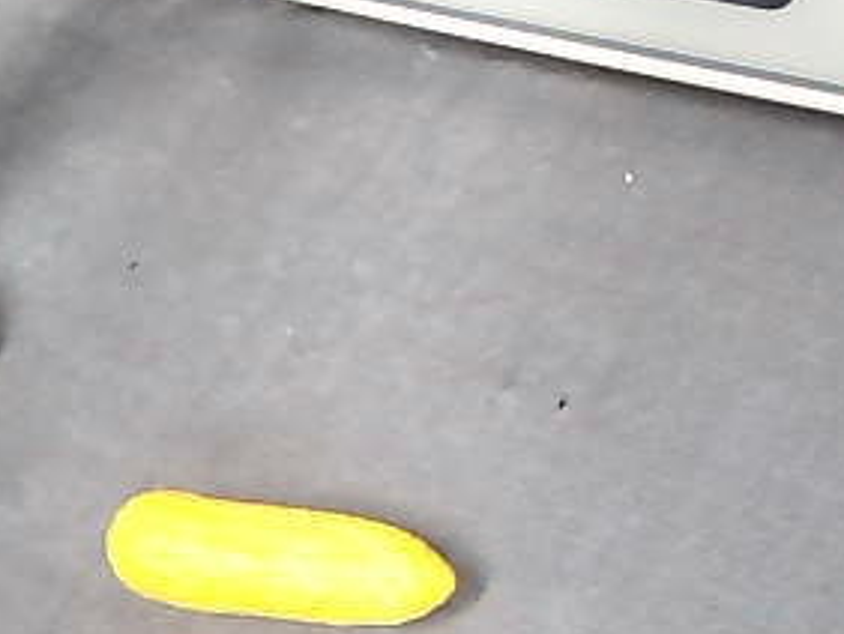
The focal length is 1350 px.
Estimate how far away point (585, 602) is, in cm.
49.2
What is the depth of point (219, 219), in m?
0.63
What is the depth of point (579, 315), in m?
0.55
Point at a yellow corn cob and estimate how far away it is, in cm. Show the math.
Location: (276, 560)
Edges: (105, 539), (454, 587)
Apparent size = sqrt((454 - 105)^2 + (587 - 539)^2) = 352 px
Real size: about 13.4 cm
Depth = focal length * real size / apparent size = 1350 * 13.4 / 352 = 51.4 cm
